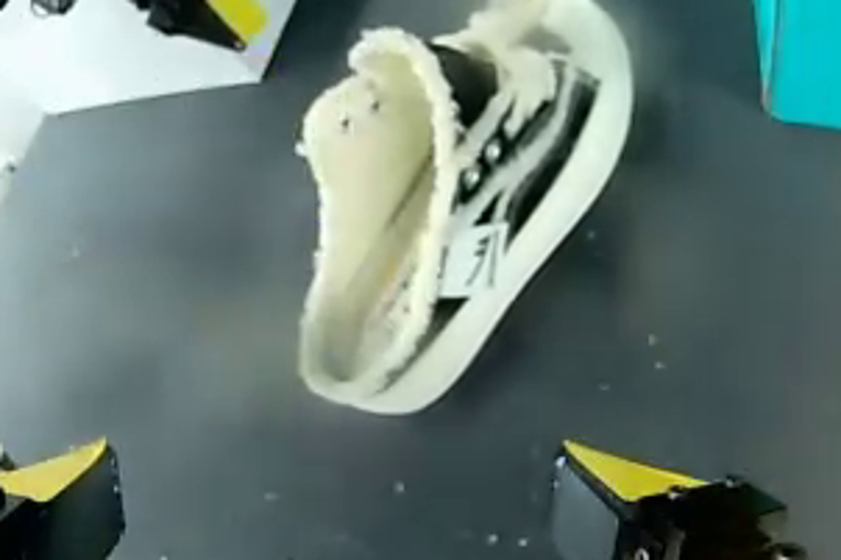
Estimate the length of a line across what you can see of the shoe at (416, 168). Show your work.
True size: about 13.7 cm
Opposite edges: (321, 96), (540, 263)
Size in the image = sqrt((540 - 321)^2 + (263 - 96)^2) = 275 px
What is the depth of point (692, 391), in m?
0.232
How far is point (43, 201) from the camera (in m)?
0.604
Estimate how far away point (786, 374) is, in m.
0.210
